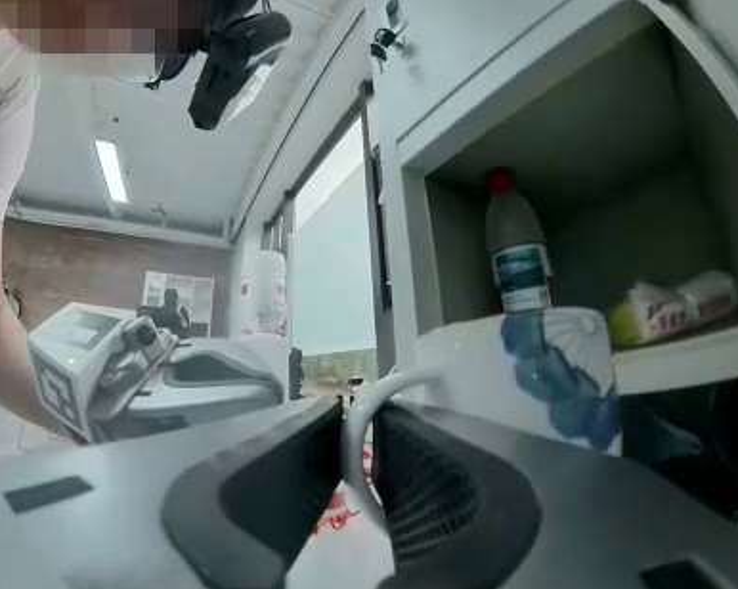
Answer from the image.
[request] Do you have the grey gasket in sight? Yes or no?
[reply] No
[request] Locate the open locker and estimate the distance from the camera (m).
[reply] x=517, y=4, 0.14 m
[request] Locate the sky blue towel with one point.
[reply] I'd need a view that shows the sky blue towel, and this one doesn't.
